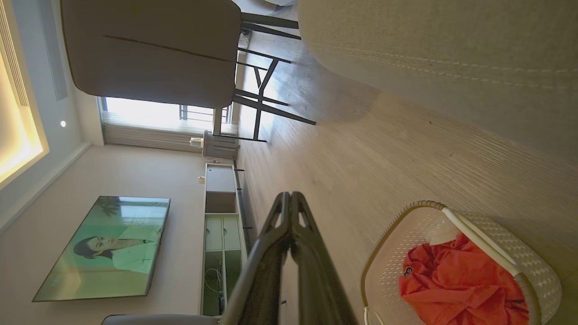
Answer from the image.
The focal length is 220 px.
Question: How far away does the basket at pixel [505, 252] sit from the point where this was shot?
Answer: Its depth is about 26.0 cm.

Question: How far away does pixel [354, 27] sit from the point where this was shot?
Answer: Its depth is about 23.5 cm.

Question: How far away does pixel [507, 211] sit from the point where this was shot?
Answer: Its depth is about 36.3 cm.

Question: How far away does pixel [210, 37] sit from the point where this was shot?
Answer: Its depth is about 81.3 cm.

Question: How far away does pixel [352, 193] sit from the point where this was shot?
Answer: Its depth is about 78.9 cm.

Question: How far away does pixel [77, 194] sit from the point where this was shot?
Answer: Its depth is about 267.3 cm.

